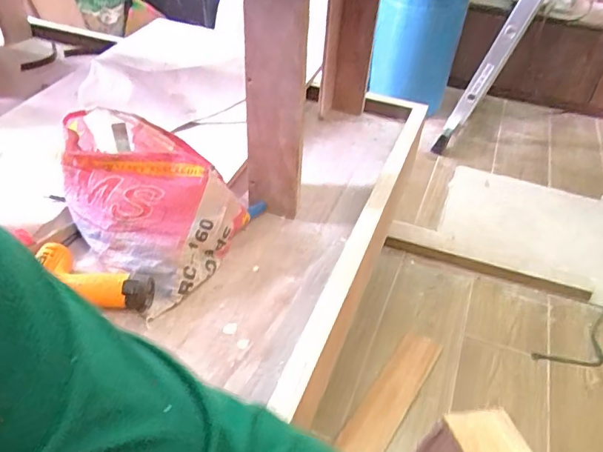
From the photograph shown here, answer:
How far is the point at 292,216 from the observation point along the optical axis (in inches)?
39.12

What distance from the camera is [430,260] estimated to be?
58.08 inches

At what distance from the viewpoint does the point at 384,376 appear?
4.041 feet

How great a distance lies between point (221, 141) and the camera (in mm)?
1205

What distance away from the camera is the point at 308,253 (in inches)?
36.26

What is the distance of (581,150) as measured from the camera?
84.41 inches

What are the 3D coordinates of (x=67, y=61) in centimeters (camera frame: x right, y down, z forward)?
(-73.7, -51.8, 159.2)

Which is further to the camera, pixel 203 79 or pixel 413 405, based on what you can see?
pixel 203 79

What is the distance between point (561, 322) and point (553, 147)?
45.20 inches

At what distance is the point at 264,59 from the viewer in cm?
80.9

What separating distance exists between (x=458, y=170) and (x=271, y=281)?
1232 millimetres

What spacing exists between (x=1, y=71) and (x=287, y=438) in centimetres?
160.6

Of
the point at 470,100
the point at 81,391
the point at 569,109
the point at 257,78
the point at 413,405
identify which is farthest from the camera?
the point at 569,109

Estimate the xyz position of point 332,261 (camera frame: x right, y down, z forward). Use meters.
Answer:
(0.055, 0.063, 0.901)

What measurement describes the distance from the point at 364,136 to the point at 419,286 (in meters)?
0.460

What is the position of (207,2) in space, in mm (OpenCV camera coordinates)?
(-438, -1043, 2357)

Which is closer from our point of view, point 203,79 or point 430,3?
point 203,79

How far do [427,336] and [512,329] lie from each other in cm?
22.4

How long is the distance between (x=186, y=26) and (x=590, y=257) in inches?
61.84

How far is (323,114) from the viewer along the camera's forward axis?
137.7 centimetres

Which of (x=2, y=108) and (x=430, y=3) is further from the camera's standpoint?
(x=430, y=3)

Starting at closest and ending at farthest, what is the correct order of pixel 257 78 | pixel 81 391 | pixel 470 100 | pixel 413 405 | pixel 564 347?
1. pixel 81 391
2. pixel 257 78
3. pixel 413 405
4. pixel 564 347
5. pixel 470 100

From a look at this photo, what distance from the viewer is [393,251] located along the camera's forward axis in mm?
1508
